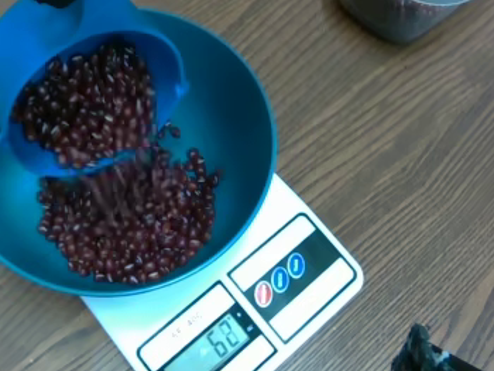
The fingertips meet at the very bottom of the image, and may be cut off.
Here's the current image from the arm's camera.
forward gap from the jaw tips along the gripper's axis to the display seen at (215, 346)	14 cm
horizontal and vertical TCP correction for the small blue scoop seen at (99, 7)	Left by 3 cm; up by 6 cm
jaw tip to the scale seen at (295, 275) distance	21 cm
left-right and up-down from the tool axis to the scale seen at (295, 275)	Right by 7 cm; down by 10 cm
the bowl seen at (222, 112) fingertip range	21 cm
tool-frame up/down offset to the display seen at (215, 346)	Down by 13 cm
